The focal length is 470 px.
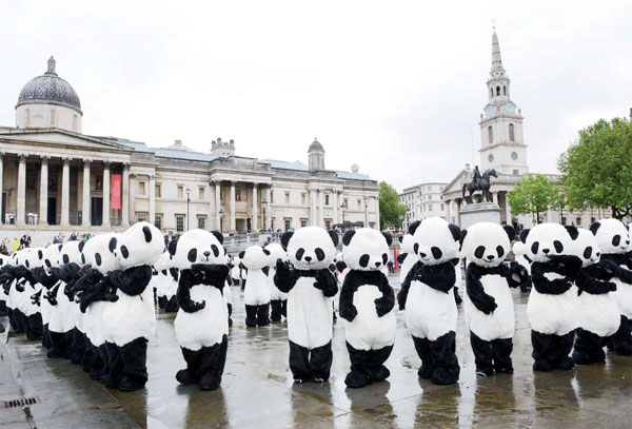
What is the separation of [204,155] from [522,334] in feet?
195

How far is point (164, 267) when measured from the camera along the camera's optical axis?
14914mm

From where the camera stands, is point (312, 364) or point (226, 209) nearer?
point (312, 364)

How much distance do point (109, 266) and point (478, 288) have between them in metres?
5.42

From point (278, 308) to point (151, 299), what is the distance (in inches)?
252

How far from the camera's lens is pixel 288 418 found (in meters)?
5.16

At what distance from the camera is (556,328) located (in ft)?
22.3

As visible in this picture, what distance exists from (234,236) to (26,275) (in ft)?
102

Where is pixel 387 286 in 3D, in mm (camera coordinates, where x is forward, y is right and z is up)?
(6641, 1008, -1015)

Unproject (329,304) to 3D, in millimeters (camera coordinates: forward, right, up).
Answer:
(6980, 196, -1334)

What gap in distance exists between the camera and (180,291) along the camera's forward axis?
6621mm

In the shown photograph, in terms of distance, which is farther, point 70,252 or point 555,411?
point 70,252

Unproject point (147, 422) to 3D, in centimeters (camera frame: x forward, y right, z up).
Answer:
(523, -188, -232)

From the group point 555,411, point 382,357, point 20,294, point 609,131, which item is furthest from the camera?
point 609,131

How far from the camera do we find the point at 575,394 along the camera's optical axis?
5.64 m

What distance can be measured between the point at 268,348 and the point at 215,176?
1949 inches

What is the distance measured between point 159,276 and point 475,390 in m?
12.6

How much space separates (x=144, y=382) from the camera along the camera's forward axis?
22.0 feet

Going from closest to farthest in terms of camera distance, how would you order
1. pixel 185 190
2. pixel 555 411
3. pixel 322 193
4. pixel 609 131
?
pixel 555 411
pixel 609 131
pixel 185 190
pixel 322 193

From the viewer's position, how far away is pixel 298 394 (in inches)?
240

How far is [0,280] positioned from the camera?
1085cm

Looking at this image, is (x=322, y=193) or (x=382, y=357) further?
(x=322, y=193)

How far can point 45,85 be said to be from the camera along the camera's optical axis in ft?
163
